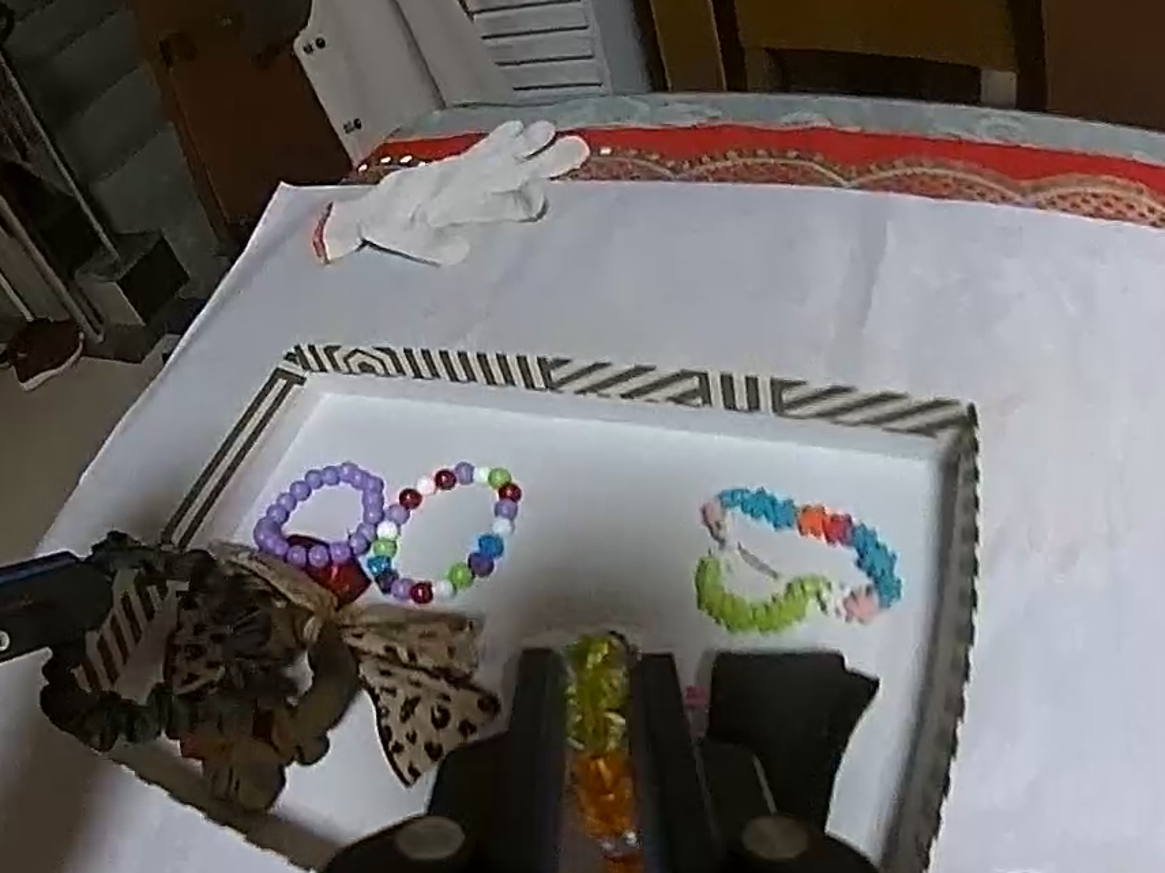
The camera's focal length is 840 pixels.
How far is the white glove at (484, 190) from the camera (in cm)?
56.3
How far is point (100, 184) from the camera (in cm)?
207.4
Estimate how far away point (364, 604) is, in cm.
34.0
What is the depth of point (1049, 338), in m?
0.35
